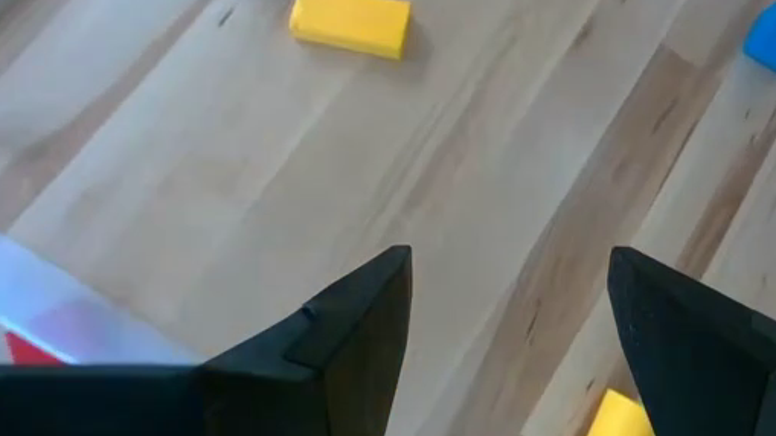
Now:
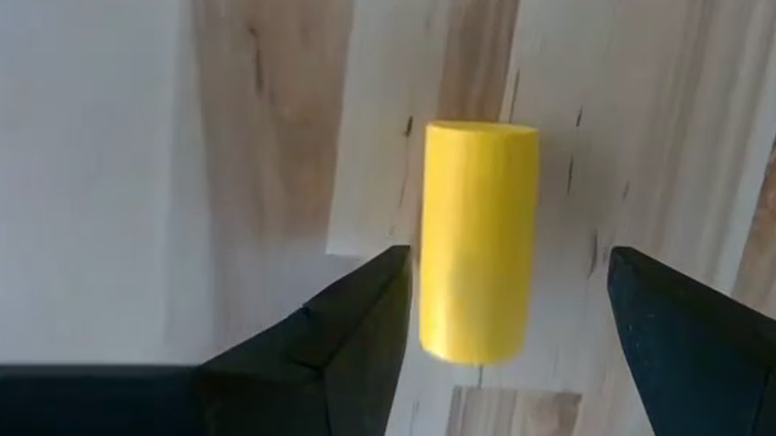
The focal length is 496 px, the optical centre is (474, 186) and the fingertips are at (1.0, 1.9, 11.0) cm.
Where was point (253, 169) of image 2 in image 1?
[507, 370]
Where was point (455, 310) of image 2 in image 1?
out of view
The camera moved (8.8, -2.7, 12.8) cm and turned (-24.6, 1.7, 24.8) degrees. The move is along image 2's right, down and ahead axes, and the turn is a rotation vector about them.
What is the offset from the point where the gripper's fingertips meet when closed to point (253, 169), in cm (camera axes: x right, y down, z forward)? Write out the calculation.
Same point in image 1: (507, 370)
Lens distortion: small
With the camera's turn undone = (507, 370) rotated by (24.6, -1.7, -24.8) degrees = (517, 130)
Disparity in x = 517 − 253 = 264 px
Pixels from centre = 517 − 474 = 43 px
Depth = (focal length × move right − pixels from centre × move ahead) ÷ disparity = (496 × 8.8 − 43 × 12.8) ÷ 264 = (4364.8 − 550.4) ÷ 264 = 3814.4 ÷ 264 = 14.4 cm
Right of the camera = (x − centre x) × depth ÷ focal length = (253 − 474) × 14.4 ÷ 496 = -6.4 cm
Down from the camera = (y − centre y) × depth ÷ focal length = (169 − 186) × 14.4 ÷ 496 = -0.5 cm
From the fingertips = (right, down, depth) − fingertips = (-6.4, -0.5, 14.4) − (1.0, 1.9, 11.0) = (-7.4, -2.4, 3.4) cm
Is that point where the fingertips would close? no
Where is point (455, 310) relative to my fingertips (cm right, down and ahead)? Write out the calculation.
Same point in image 1: out of view, so can't triangulate
Depth by eye ≈ 12.6 cm
Right of the camera = (x − centre x) × depth ÷ focal length = (455 − 474) × 12.6 ÷ 496 = -0.5 cm
Down from the camera = (y − centre y) × depth ÷ focal length = (310 − 186) × 12.6 ÷ 496 = 3.1 cm
From the fingertips = (right, down, depth) − fingertips = (-0.5, 3.1, 12.6) − (1.0, 1.9, 11.0) = (-1.5, 1.2, 1.6) cm
Is that point where the fingertips would close? maybe
